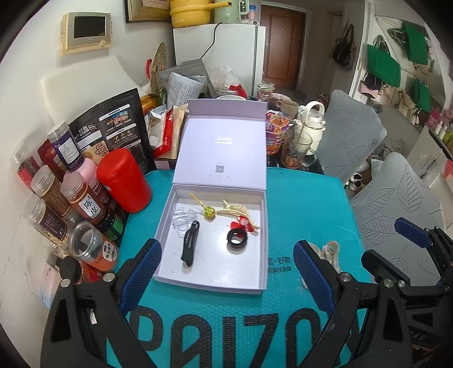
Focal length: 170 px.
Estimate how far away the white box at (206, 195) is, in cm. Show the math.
Actual size ≈ 23.0 cm
Opposite edges: (169, 194), (265, 197)
Size in pixels = √((265 − 169)² + (197 − 194)²) = 96 px
Depth = focal length × actual size / size in pixels = 170 × 23.0 / 96 = 40.7 cm
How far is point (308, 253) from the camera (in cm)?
9.1
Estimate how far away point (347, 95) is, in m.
0.640
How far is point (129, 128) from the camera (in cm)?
37.7
